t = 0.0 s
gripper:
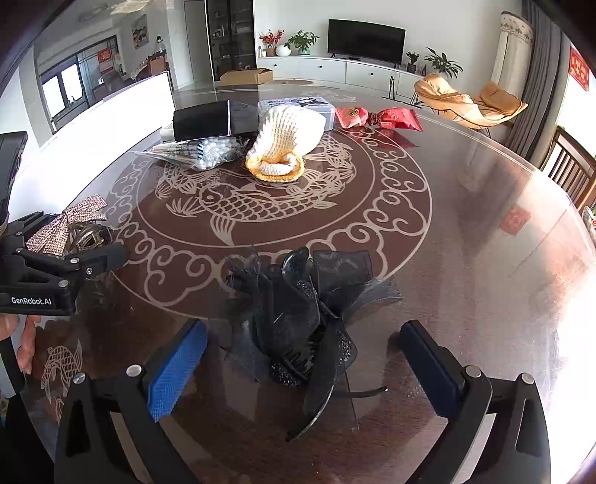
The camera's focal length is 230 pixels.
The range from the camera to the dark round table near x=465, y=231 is 15.7 cm.
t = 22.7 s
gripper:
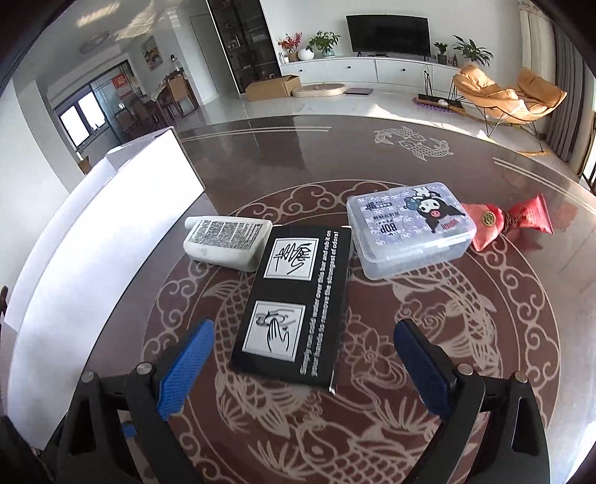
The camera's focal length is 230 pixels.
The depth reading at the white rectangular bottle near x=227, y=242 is 19.4 cm.
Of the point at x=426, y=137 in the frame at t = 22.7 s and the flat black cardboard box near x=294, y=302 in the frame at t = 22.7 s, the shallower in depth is the flat black cardboard box near x=294, y=302 in the frame at t = 22.7 s.
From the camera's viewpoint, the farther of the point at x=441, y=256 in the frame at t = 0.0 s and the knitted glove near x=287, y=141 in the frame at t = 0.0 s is the knitted glove near x=287, y=141 in the frame at t = 0.0 s.
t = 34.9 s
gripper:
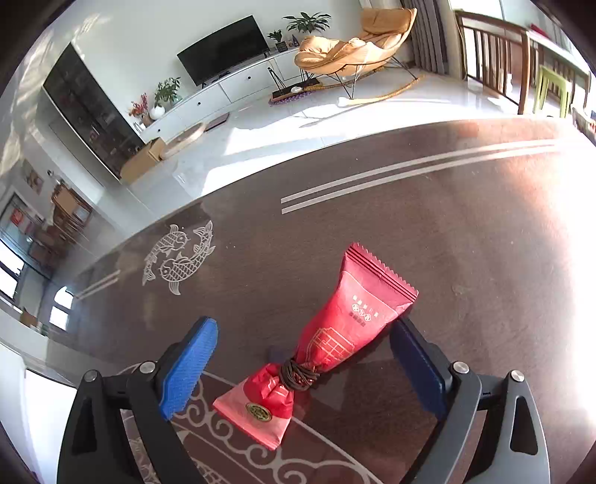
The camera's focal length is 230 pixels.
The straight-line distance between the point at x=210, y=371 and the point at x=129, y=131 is 334.4 cm.
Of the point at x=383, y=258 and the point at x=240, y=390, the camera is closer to the point at x=240, y=390.
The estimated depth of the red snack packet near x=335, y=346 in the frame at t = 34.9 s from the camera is 10.0 cm.
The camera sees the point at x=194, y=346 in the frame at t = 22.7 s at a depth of 8.7 cm.
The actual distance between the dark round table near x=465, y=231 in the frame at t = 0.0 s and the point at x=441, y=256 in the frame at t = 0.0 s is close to 4.6 cm.
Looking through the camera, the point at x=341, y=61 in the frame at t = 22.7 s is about 187.2 cm away.
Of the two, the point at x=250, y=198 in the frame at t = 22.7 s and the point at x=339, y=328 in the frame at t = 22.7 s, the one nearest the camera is the point at x=339, y=328 in the frame at t = 22.7 s.
